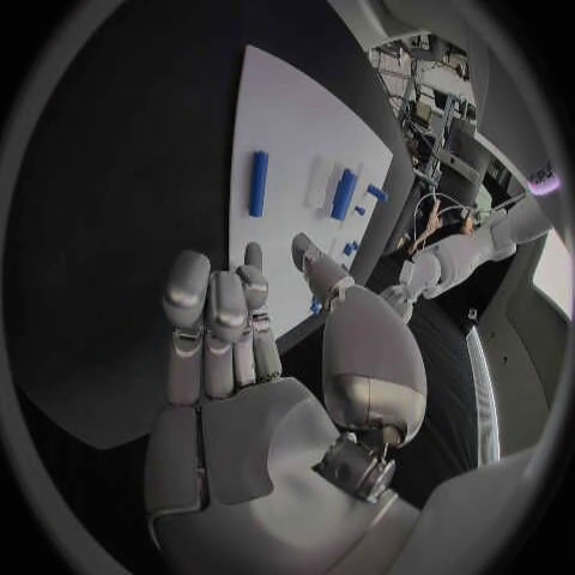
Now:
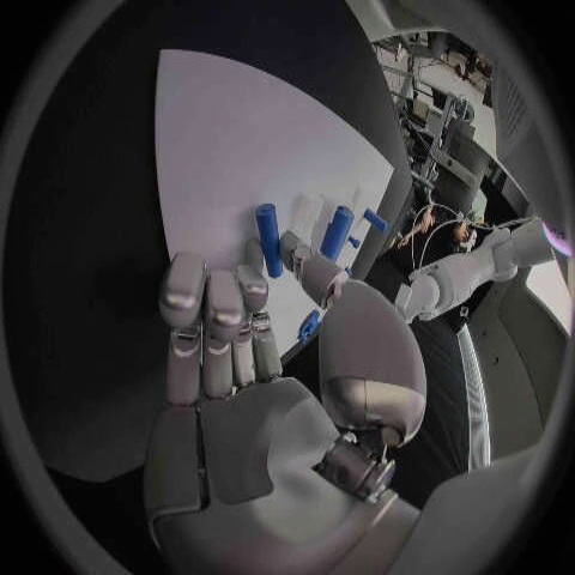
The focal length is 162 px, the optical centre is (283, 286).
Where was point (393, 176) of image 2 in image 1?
[394, 164]
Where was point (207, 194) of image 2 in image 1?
[262, 138]
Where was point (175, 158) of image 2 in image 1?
[247, 109]
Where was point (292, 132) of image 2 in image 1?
[313, 111]
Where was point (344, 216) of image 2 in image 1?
[351, 174]
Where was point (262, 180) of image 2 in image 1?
[294, 138]
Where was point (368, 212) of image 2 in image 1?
[372, 186]
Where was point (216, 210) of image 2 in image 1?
[265, 150]
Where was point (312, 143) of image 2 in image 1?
[326, 120]
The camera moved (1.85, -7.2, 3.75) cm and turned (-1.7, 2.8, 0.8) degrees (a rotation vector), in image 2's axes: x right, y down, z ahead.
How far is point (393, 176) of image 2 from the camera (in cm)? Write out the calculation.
In image 1: (394, 164)
Lens distortion: too large to triangulate
Estimated depth ≈ 30.4 cm
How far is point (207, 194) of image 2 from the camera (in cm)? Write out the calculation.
In image 1: (262, 138)
Lens distortion: too large to triangulate
Estimated depth ≈ 8.8 cm
